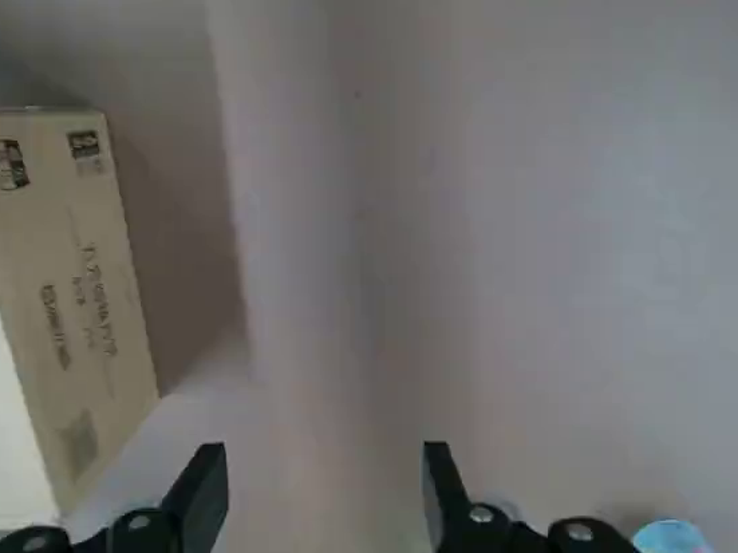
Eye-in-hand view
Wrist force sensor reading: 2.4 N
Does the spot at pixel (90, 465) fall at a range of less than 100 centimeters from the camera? yes
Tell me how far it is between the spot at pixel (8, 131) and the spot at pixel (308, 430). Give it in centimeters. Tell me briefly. approx 43.7 centimeters
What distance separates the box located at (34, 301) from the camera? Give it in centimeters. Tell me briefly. Roughly 41.3 centimeters from the viewpoint.
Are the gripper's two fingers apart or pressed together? Spread apart
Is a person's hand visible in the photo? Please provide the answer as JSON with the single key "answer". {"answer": "no"}
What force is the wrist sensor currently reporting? The wrist sensor is reporting a force of 2.4 N.
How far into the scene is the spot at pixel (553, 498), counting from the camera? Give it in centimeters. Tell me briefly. Roughly 64.4 centimeters.
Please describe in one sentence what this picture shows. The picture shows a pale, plain surface with a printed cardboard box on the left, two black gripper fingers at the bottom, and part of a light blue object in the lower right corner.
